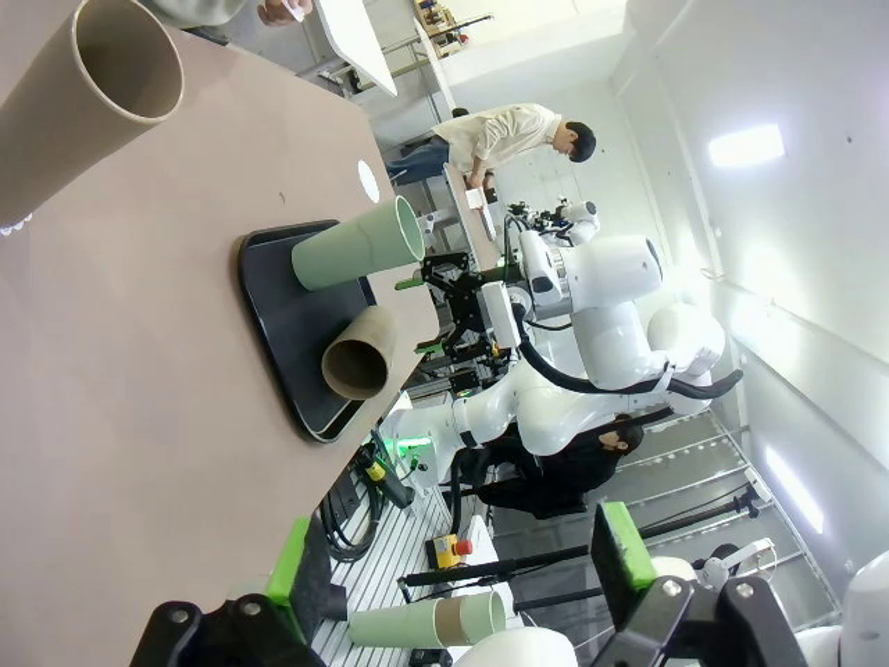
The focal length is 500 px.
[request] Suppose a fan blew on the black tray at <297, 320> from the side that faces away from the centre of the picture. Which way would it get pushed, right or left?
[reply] Right
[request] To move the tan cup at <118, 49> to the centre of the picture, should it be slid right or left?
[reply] Right
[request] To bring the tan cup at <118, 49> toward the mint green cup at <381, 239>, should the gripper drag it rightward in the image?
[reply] Yes
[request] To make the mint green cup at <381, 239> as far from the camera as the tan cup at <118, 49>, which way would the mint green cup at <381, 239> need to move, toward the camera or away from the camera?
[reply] Toward the camera
